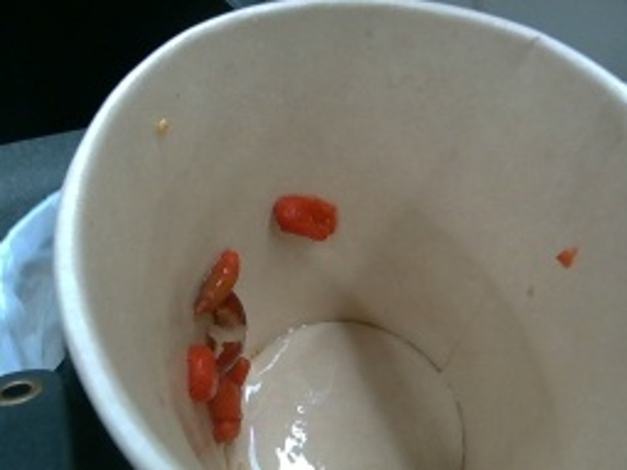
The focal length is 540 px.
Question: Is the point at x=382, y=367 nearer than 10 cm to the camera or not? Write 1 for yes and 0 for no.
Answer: 0

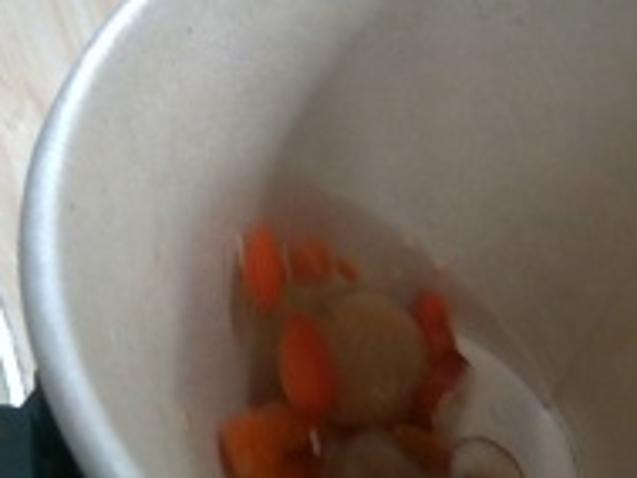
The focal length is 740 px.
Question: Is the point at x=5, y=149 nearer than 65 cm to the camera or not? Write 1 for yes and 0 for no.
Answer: 1

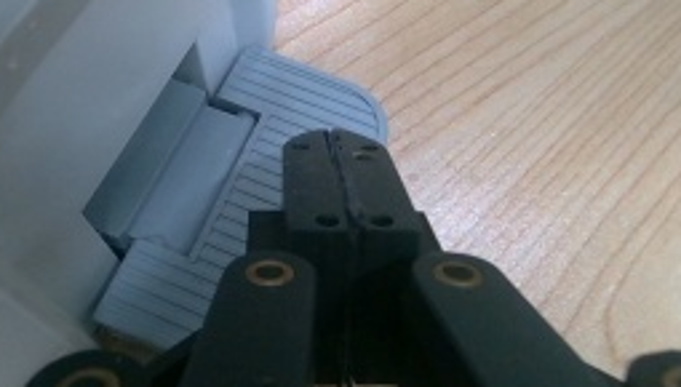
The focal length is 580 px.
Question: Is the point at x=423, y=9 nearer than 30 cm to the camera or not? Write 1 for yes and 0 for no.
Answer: 1

